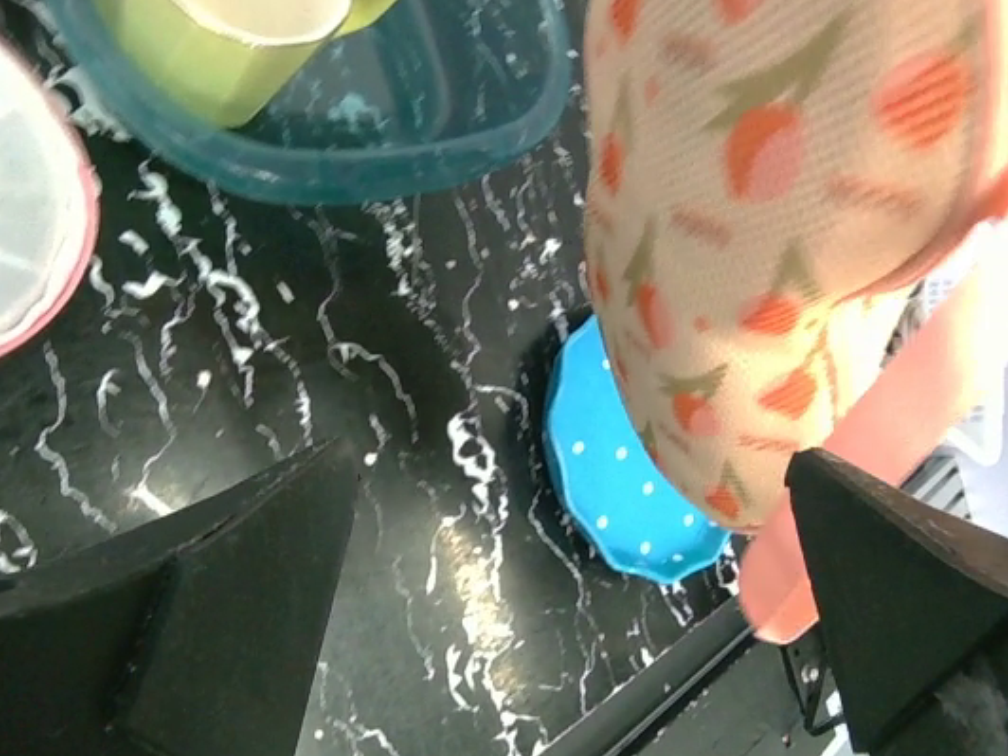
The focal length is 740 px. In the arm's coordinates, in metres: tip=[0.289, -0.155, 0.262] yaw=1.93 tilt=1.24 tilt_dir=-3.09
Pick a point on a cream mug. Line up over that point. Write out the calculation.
Cream mug: at (226, 0)
Spot straight below the gripper: (213, 513)
Offset right in the image: about -0.051 m
Offset up in the image: about 0.172 m
Image right, in the arm's axes = (cos(yaw), sin(yaw)) = (cos(1.93), sin(1.93)) = (-0.352, 0.936)
Image up, in the arm's axes = (-sin(yaw), cos(yaw)) = (-0.936, -0.352)
Move = offset right * image right + offset up * image up = -0.051 * (-0.352, 0.936) + 0.172 * (-0.936, -0.352) = (-0.143, -0.108) m
Goal = tip + move = (0.289, -0.155) + (-0.143, -0.108) = (0.146, -0.263) m
Distance to move = sqrt((-0.143)^2 + (-0.108)^2) = 0.179 m
Lined up before the move (within 0.02 m)? 0.179 >= 0.02, so no
